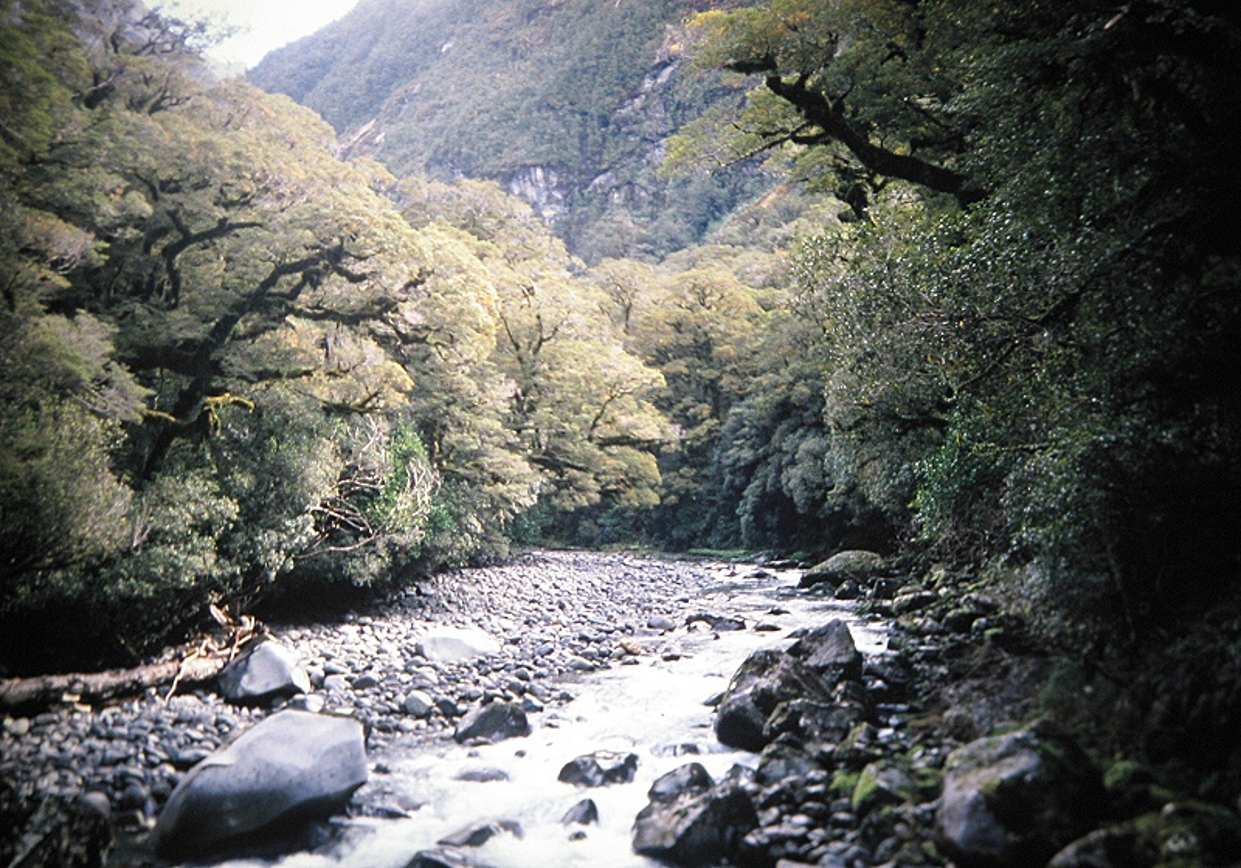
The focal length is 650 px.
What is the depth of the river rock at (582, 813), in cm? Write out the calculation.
Endpoints: (562, 818), (598, 818)
True size ≈ 34.0 cm
Apparent size = 598 - 562 = 36 px
Distance from the camera = focal length * true size / apparent size = 650 * 34.0 / 36 = 613.9 cm
